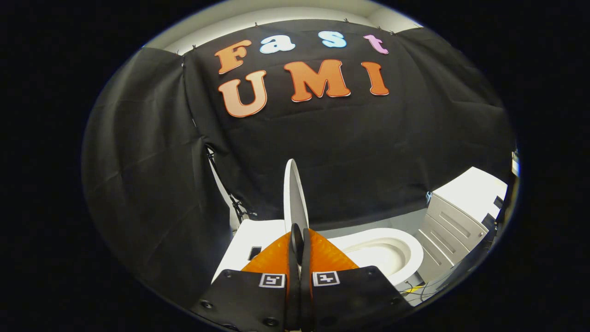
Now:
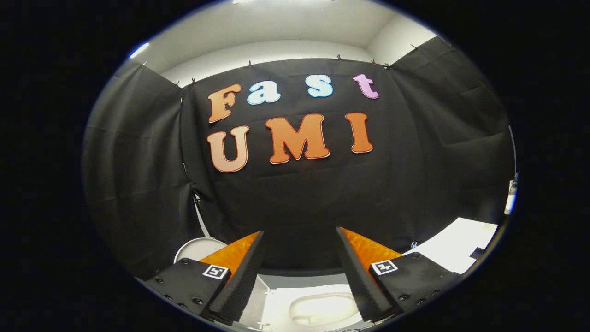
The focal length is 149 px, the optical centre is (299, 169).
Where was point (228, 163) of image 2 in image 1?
[245, 107]
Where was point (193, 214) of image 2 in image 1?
[208, 171]
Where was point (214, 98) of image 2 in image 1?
[222, 54]
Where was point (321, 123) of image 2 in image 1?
[339, 67]
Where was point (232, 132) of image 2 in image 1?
[247, 77]
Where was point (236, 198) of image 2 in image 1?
[256, 144]
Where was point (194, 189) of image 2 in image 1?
[206, 143]
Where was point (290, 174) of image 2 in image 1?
[313, 111]
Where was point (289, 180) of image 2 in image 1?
[312, 120]
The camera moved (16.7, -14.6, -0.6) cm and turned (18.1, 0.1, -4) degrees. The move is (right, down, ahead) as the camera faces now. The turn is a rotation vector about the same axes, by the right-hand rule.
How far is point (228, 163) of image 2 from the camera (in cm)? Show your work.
Same point in image 1: (245, 107)
Lens distortion: too large to triangulate
Estimated depth ≈ 96.0 cm
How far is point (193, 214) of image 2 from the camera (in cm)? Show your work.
Same point in image 1: (208, 171)
Lens distortion: too large to triangulate
Estimated depth ≈ 88.5 cm
